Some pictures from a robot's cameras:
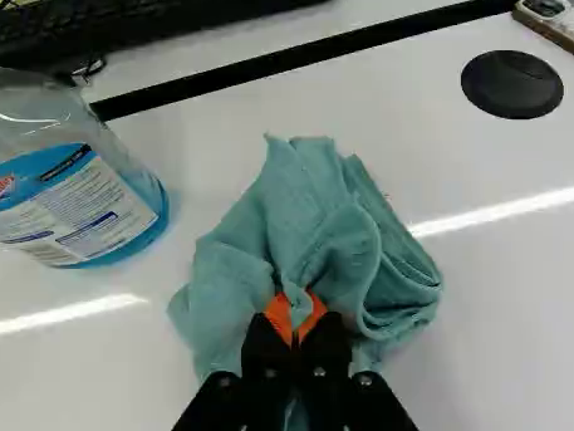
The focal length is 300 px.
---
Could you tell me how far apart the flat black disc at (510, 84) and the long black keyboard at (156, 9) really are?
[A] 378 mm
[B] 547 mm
A
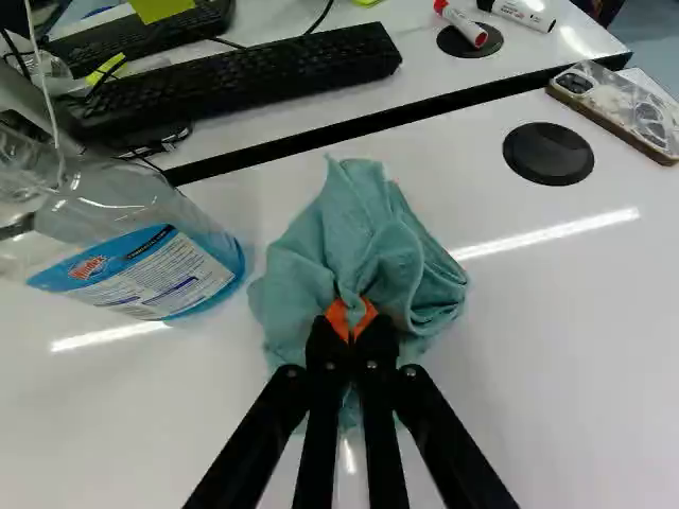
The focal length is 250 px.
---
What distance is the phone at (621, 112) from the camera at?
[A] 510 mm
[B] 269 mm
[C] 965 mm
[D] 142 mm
B
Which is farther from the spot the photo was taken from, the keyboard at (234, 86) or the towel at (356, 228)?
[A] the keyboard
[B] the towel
A
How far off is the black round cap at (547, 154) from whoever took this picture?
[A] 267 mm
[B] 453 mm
A
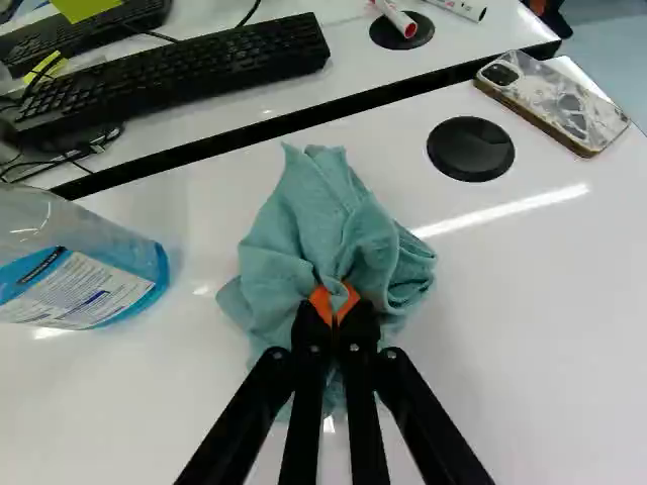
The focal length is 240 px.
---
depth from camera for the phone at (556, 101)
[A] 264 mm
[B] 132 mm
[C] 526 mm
A
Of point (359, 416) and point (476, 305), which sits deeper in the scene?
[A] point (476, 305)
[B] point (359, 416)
A
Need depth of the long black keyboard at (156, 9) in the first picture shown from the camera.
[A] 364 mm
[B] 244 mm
A
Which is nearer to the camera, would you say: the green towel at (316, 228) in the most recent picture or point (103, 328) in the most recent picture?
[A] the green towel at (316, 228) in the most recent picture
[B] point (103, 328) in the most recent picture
A
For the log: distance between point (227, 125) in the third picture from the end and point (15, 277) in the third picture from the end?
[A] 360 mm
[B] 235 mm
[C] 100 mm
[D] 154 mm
B
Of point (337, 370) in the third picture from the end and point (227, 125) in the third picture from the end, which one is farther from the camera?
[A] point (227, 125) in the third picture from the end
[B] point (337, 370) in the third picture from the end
A
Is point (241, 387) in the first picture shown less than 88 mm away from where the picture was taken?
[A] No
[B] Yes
A
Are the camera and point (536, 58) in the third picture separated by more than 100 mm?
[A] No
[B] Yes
B
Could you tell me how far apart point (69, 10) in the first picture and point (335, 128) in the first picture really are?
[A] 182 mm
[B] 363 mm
B
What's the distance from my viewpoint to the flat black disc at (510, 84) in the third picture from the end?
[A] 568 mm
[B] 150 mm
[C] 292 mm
C
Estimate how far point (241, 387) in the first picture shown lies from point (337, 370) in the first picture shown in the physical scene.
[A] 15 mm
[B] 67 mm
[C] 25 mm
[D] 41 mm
D
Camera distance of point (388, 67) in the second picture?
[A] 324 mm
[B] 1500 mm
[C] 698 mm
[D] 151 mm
A
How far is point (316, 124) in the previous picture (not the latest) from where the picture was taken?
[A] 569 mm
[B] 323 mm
B
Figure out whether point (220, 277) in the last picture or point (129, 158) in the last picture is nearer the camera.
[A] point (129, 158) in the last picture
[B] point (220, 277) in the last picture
B
